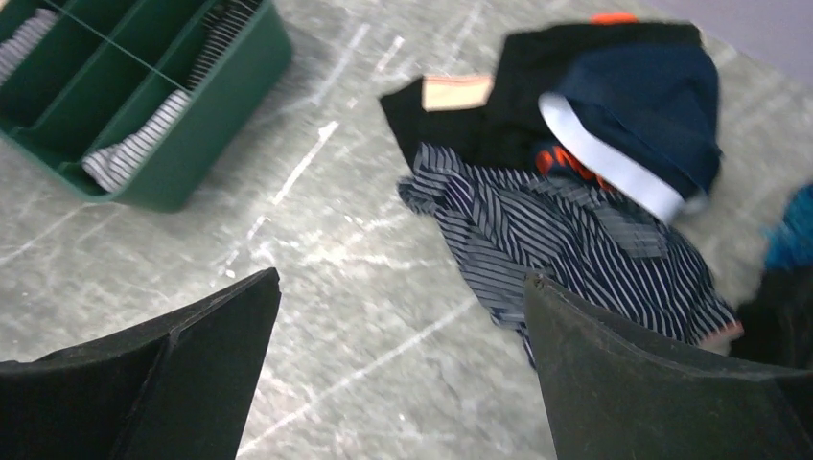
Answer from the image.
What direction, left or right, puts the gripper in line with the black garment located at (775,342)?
Confirmed: right.
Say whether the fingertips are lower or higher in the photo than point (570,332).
In the photo, the fingertips appear higher than point (570,332).
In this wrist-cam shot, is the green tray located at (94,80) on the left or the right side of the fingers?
Left, I think.
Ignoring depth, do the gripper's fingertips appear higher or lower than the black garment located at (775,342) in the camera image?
In the camera image, the gripper's fingertips appear higher than the black garment located at (775,342).
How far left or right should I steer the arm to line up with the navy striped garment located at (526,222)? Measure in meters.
About 0.101 m right, I think.
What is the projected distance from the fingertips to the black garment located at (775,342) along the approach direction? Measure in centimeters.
About 3.5 cm, forward only.
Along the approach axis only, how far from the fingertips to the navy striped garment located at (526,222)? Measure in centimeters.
15.0 cm ahead.
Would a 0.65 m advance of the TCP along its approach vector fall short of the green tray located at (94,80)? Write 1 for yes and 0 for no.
0
